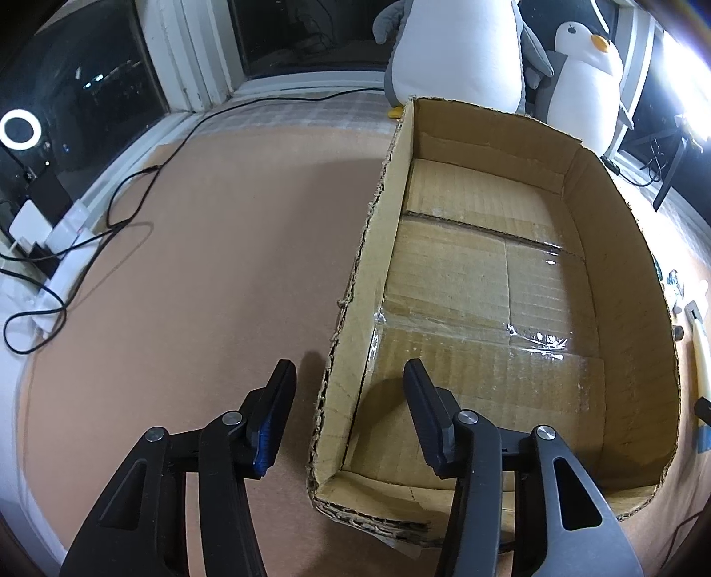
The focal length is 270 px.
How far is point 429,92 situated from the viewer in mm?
233

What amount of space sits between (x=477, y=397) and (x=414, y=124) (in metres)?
0.209

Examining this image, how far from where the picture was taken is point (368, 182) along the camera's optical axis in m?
0.208

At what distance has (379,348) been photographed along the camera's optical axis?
0.135m

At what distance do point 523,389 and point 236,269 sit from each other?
0.189 meters

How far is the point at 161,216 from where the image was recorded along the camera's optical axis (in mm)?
213

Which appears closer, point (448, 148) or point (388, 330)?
point (388, 330)

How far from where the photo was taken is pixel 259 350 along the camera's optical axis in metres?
0.144

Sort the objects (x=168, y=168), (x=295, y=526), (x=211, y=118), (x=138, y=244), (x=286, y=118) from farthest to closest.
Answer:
1. (x=211, y=118)
2. (x=286, y=118)
3. (x=168, y=168)
4. (x=138, y=244)
5. (x=295, y=526)

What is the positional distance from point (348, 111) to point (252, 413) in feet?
1.156

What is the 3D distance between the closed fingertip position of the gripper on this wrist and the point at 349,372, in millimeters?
37

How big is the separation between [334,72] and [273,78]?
0.115m

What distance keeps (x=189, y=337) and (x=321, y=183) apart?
15.4 cm

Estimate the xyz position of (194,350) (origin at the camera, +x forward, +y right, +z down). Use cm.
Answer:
(14.5, -9.5, 3.4)

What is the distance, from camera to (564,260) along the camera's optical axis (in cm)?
15.6

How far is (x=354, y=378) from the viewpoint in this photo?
0.350ft

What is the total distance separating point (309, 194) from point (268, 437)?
7.11 inches

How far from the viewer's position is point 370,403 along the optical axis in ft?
0.397

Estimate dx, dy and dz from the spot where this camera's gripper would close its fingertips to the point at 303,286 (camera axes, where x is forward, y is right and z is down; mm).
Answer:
(32, -29, -40)

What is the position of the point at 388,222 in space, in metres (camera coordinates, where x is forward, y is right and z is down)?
(0.136, 0.019, -0.037)

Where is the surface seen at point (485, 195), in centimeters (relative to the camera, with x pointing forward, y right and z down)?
(18.9, 10.7, -8.0)

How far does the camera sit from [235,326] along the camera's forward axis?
152 millimetres

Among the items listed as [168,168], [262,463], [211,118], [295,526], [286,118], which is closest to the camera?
[262,463]

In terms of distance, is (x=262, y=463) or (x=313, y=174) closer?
(x=262, y=463)

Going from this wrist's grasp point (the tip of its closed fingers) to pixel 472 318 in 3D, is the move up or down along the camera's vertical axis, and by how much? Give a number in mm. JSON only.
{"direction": "up", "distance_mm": 22}

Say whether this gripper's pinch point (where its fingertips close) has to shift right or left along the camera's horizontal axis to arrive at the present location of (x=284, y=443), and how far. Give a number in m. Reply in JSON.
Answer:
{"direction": "left", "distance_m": 0.033}

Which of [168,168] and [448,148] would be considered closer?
[448,148]
